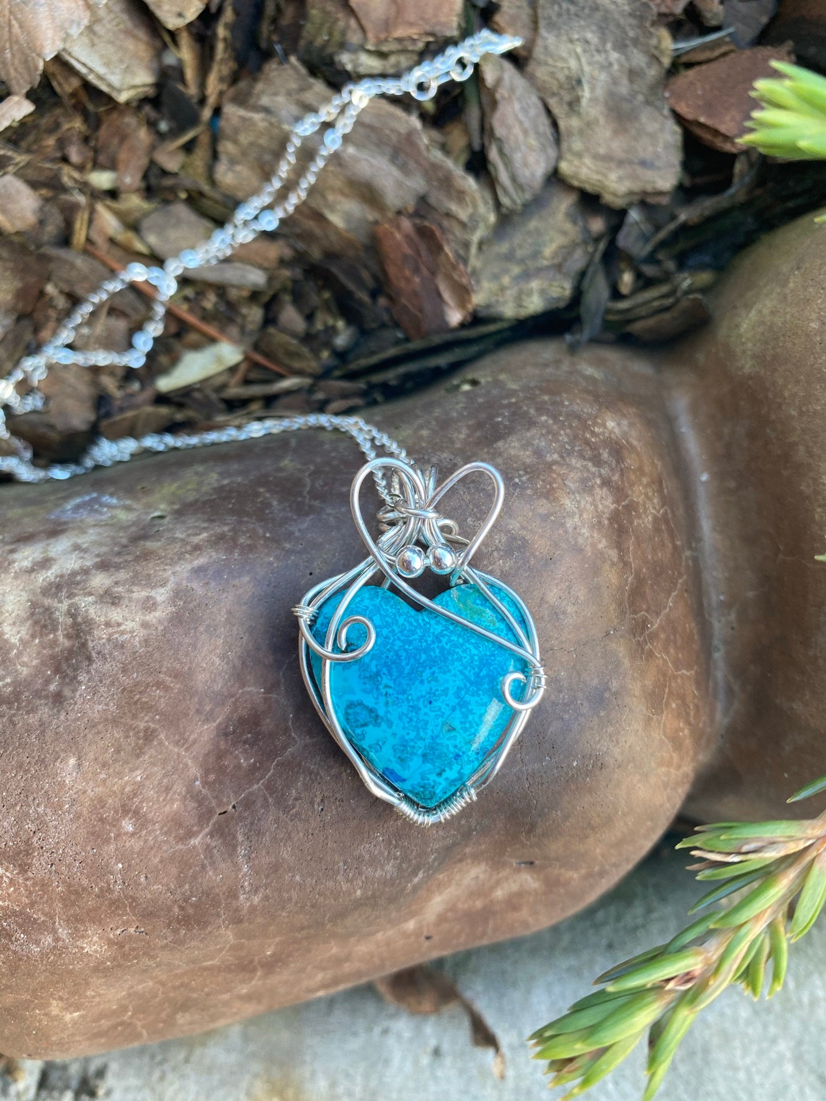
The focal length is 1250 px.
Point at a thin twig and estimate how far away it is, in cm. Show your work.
Pixel: (185, 314)
Edge pixels: (86, 250), (288, 376)
Size in pixels = sqrt((288 - 86)^2 + (376 - 250)^2) = 238 px
Real size ≈ 3.8 cm
Depth = focal length * real size / size in pixels = 1250 * 3.8 / 238 = 20.0 cm
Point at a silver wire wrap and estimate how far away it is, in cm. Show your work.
Pixel: (386, 558)
Edge pixels: (405, 459), (432, 823)
Size in pixels = sqrt((432 - 405)^2 + (823 - 459)^2) = 365 px
Real size ≈ 4.6 cm
Depth = focal length * real size / size in pixels = 1250 * 4.6 / 365 = 15.8 cm
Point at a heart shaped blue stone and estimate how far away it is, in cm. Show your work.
Pixel: (423, 686)
Edge pixels: (419, 609), (430, 805)
Size in pixels = sqrt((430 - 419)^2 + (805 - 609)^2) = 196 px
Real size ≈ 2.4 cm
Depth = focal length * real size / size in pixels = 1250 * 2.4 / 196 = 15.3 cm
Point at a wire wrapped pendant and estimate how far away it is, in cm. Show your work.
Pixel: (420, 652)
Edge pixels: (403, 460), (433, 820)
Size in pixels = sqrt((433 - 403)^2 + (820 - 460)^2) = 361 px
Real size ≈ 4.5 cm
Depth = focal length * real size / size in pixels = 1250 * 4.5 / 361 = 15.6 cm
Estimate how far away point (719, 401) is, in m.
0.19
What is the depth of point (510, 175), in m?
0.19
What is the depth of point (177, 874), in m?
0.16
